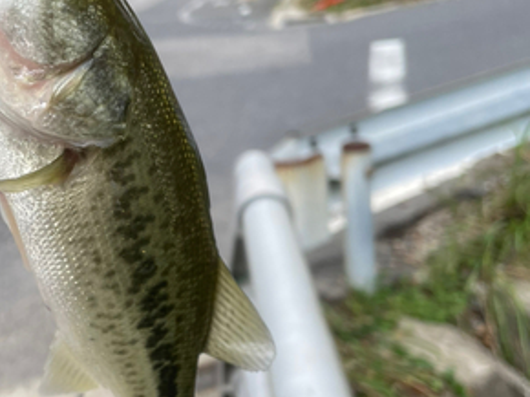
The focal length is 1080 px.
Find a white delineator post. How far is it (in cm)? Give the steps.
Position in the image: (359, 216)
Opposite edges: (355, 141), (360, 289)
Apparent size = sqrt((360 - 355)^2 + (289 - 141)^2) = 148 px
Physical size ≈ 65.0 cm
Depth = focal length * physical size / apparent size = 1080 * 65.0 / 148 = 474.3 cm
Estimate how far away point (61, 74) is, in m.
3.10
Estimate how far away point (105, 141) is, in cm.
308.1
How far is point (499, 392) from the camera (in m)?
4.68
